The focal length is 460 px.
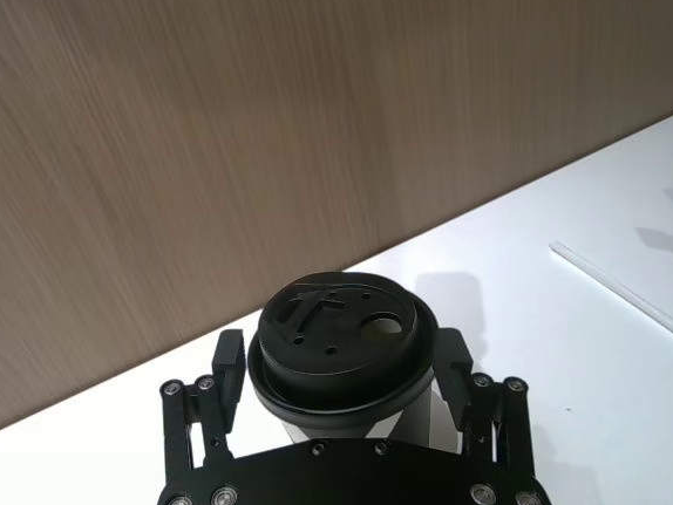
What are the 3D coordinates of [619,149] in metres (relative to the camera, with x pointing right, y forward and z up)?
(0.328, 0.540, 0.120)

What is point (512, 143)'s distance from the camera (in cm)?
48.5

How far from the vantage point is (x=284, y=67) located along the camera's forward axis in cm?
34.4

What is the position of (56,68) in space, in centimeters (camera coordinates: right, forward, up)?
(-17.4, 27.7, 11.4)

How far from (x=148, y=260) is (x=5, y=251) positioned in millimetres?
93

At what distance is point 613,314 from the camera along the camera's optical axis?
0.324m

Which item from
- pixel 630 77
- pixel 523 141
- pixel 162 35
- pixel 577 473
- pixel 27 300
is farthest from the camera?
pixel 630 77

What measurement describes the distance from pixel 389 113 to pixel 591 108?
0.886ft

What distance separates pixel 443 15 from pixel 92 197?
31.7 centimetres

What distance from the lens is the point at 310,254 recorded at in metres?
0.418

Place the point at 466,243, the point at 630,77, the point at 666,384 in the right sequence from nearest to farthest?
the point at 666,384
the point at 466,243
the point at 630,77

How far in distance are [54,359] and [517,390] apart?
0.337 meters

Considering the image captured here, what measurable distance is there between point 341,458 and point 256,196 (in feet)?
0.925

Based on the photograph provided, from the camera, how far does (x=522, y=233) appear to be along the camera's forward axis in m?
0.430

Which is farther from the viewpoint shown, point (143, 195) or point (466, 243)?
point (466, 243)

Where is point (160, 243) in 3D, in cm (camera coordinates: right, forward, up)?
(-13.6, 35.0, 0.7)

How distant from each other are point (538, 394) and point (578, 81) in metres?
0.369

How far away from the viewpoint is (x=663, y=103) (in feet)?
1.888

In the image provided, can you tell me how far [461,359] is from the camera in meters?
0.164

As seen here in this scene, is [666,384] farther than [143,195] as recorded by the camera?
No

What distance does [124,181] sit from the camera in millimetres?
321

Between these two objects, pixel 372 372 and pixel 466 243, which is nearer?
pixel 372 372

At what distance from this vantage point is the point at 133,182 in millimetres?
324
